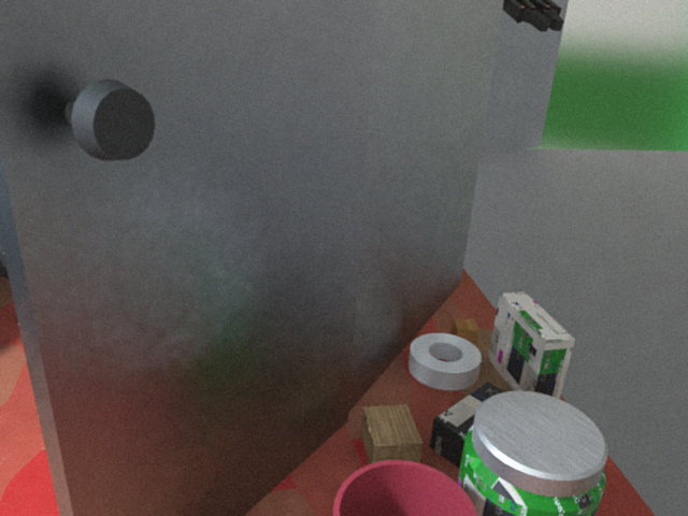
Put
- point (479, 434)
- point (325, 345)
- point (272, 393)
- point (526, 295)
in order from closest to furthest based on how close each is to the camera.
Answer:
1. point (479, 434)
2. point (272, 393)
3. point (325, 345)
4. point (526, 295)

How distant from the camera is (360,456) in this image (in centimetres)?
43.6

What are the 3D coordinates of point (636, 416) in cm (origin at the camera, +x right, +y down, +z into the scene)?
(95.5, 51.7, 186.7)

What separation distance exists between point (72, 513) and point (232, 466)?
10.8cm

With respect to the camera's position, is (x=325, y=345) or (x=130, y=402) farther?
(x=325, y=345)

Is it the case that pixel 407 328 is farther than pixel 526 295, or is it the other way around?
pixel 407 328

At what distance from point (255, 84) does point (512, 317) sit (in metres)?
0.336

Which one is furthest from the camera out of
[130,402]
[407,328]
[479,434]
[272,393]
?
[407,328]

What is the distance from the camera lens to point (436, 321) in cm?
62.5

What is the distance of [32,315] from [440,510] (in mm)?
220

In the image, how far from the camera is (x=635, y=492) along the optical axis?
0.416m

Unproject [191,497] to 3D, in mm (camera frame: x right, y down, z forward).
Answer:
(-87, 136, 326)

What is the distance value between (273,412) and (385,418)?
0.335ft

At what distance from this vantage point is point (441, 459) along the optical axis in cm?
43.7

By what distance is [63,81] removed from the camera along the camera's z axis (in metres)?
0.200

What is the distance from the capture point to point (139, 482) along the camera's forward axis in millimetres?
288

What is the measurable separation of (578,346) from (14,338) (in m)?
2.105

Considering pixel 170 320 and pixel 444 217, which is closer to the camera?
pixel 170 320

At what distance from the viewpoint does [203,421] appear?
0.316m

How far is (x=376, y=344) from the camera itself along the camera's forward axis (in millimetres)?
500

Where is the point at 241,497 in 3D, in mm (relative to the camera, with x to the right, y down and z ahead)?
(-66, 154, 368)

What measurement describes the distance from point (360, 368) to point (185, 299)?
23.2 cm

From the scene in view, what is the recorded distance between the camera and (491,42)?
580 millimetres
